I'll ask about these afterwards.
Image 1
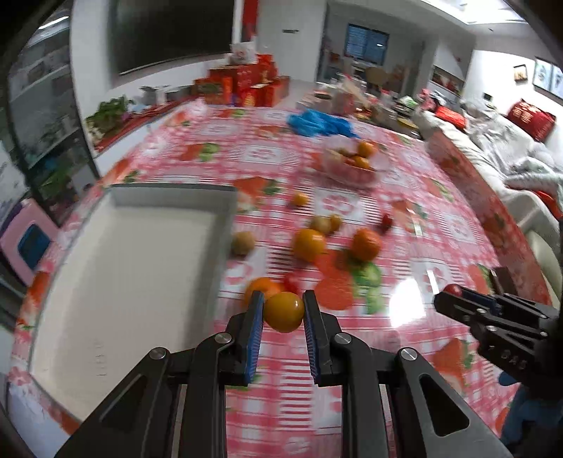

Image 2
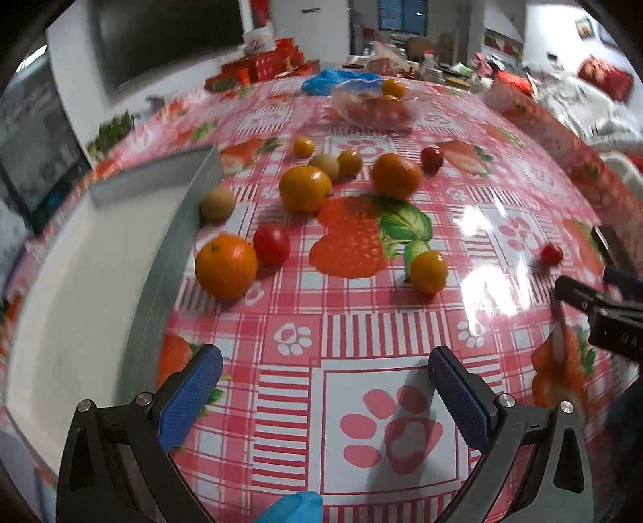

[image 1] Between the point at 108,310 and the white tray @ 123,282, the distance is 4 cm.
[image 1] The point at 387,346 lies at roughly 18 cm from the camera.
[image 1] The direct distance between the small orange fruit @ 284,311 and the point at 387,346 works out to 14 cm.
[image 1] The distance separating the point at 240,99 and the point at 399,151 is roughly 196 cm.
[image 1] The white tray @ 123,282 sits 19 cm from the camera.
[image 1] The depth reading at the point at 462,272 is 25 cm.
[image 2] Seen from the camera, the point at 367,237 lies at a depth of 16 cm.
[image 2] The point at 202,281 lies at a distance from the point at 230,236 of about 3 cm.
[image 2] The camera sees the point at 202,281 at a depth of 12 cm.
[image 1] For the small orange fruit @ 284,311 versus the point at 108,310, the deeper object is the point at 108,310.
